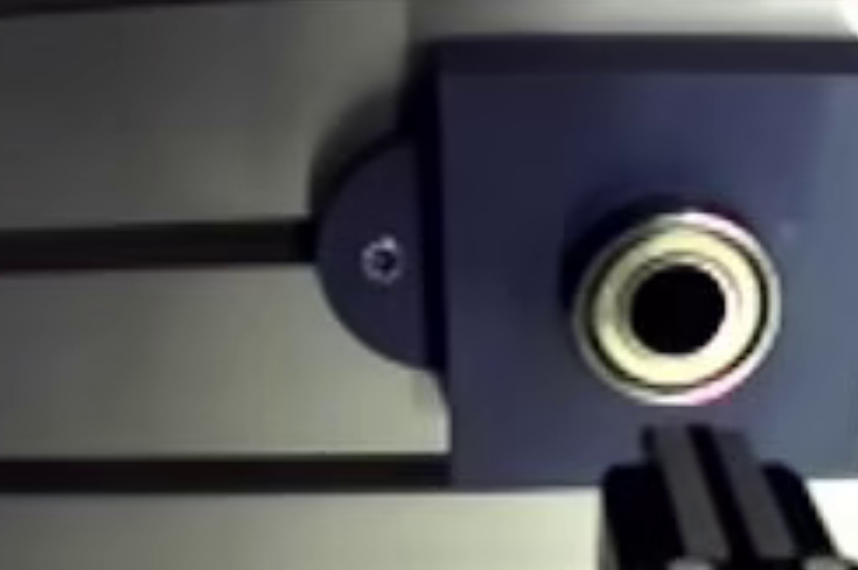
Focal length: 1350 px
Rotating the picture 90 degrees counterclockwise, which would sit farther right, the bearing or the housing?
the bearing
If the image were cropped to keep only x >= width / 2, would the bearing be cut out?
no
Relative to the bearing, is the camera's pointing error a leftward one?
yes
